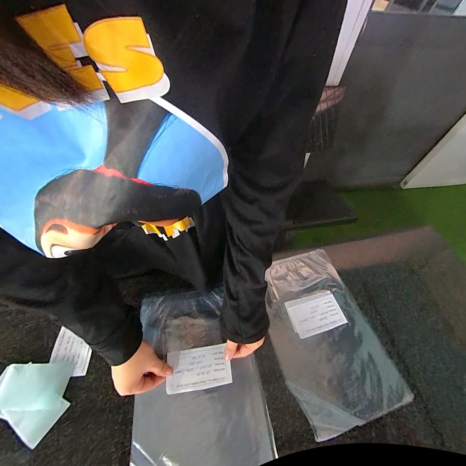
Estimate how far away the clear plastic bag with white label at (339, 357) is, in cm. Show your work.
Endpoints: (281, 259), (367, 423)
Physical size ≈ 35.9 cm
Apparent size = √((367 − 281)² + (423 − 259)²) = 185 px
Focal length ≈ 200 px
Distance = focal length × physical size / apparent size = 200 × 35.9 / 185 = 38.8 cm
